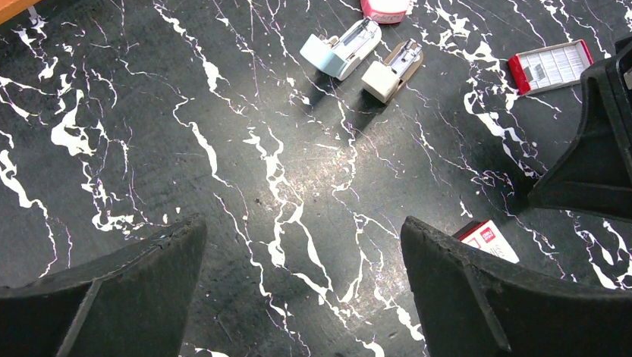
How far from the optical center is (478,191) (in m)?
0.281

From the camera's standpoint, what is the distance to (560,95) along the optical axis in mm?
307

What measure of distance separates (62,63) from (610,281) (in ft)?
1.632

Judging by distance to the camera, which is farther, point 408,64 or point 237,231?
point 408,64

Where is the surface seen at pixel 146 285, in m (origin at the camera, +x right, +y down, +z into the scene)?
(-0.049, 0.031, 0.092)

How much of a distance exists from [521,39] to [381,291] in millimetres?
271

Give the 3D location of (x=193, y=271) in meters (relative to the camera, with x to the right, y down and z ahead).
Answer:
(-0.050, 0.038, 0.131)

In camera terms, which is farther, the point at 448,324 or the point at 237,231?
the point at 237,231

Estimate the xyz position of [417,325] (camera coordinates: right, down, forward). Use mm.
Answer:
(79, 115, 255)

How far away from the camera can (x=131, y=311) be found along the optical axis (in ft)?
0.276

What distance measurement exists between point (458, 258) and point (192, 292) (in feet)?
0.328

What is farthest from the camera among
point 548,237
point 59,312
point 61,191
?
point 548,237

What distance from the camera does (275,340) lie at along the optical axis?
0.244 meters

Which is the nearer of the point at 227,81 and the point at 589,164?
the point at 589,164

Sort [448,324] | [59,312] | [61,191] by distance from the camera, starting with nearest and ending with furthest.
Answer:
[59,312] → [448,324] → [61,191]

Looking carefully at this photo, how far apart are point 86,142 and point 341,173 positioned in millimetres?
210

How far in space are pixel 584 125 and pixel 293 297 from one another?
224mm

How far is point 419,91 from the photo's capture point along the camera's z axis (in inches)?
11.62

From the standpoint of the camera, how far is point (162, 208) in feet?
0.841

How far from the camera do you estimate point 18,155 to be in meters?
0.254

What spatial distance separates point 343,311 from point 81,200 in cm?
22.4

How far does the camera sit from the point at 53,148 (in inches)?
10.16

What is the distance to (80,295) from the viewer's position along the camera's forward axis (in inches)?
2.57
